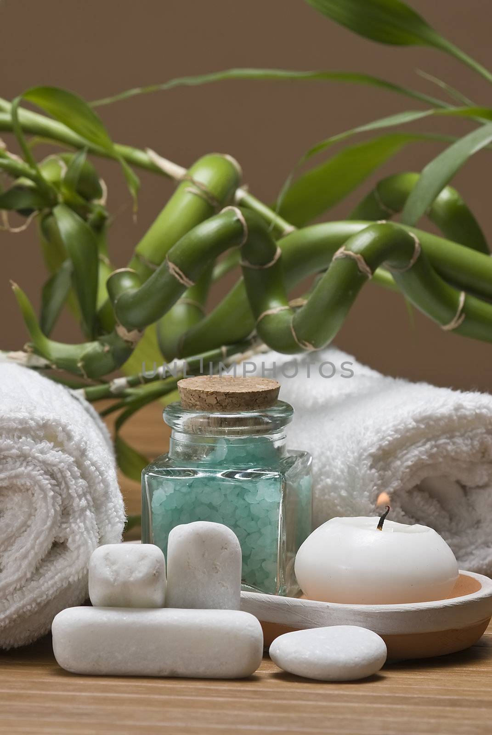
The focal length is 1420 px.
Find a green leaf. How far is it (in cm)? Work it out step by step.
Location: (271, 77)
Edge pixels: (92, 104), (445, 104)
Span in pixels = 445 - 92 = 353 px
True span ~ 20.7 cm
Depth = focal length * true span / span in pixels = 1420 * 20.7 / 353 = 83.3 cm
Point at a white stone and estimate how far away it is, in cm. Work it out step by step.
Location: (157, 642)
Edge pixels: (53, 639), (262, 645)
Span in pixels = sqrt((262 - 53)**2 + (645 - 639)**2) = 209 px
True span ~ 7.8 cm
Depth = focal length * true span / span in pixels = 1420 * 7.8 / 209 = 53.0 cm
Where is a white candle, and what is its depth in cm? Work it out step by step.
Location: (374, 563)
Edge pixels: (296, 560), (456, 566)
Span in pixels = sqrt((456 - 296)**2 + (566 - 560)**2) = 160 px
True span ~ 6.4 cm
Depth = focal length * true span / span in pixels = 1420 * 6.4 / 160 = 56.8 cm
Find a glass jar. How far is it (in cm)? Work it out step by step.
Location: (234, 487)
Edge pixels: (164, 411), (298, 591)
Span in pixels = sqrt((298 - 164)**2 + (591 - 411)**2) = 224 px
True span ~ 9.4 cm
Depth = focal length * true span / span in pixels = 1420 * 9.4 / 224 = 59.6 cm
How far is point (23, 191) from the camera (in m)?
0.82
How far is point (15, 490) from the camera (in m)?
0.58
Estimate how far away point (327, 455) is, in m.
0.66
